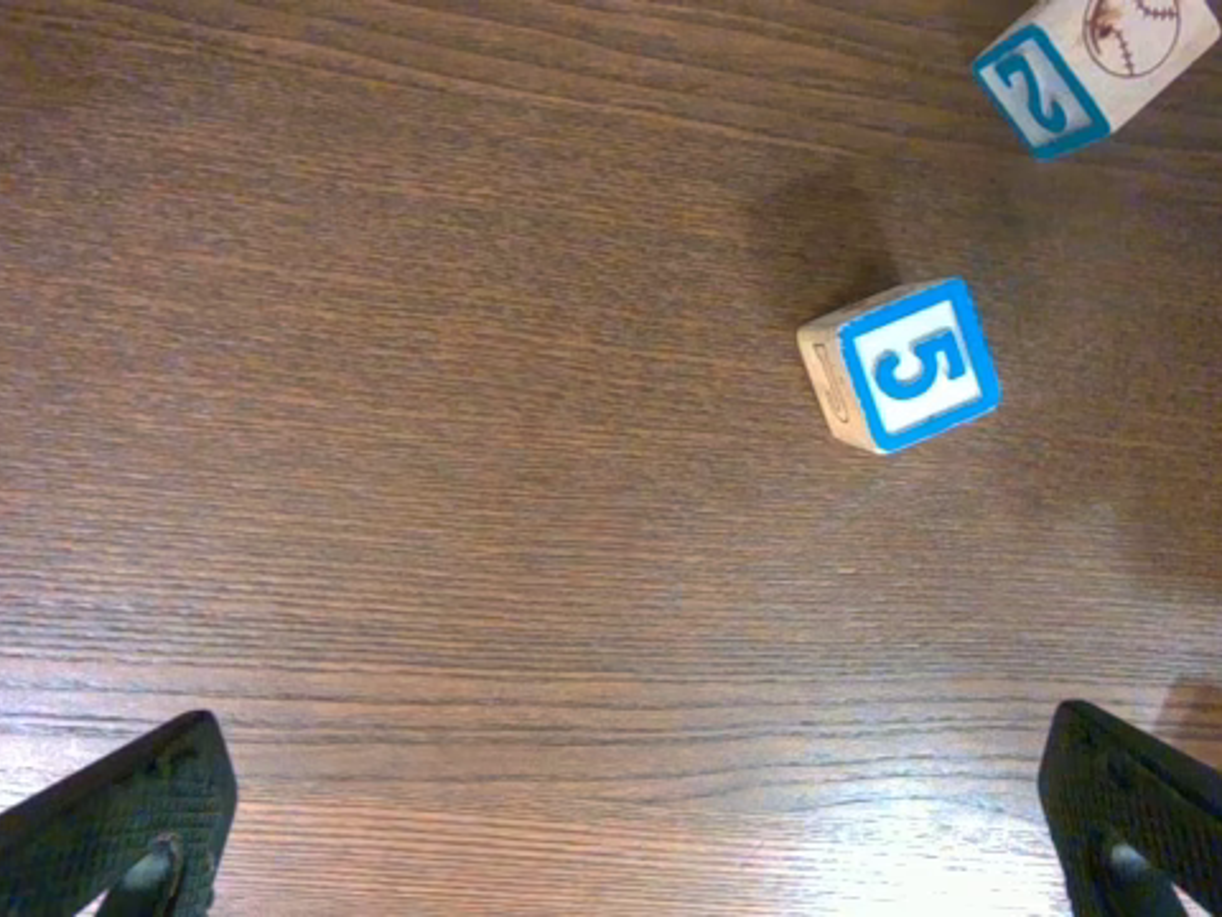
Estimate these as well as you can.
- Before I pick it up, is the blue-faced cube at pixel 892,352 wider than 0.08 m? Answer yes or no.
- No
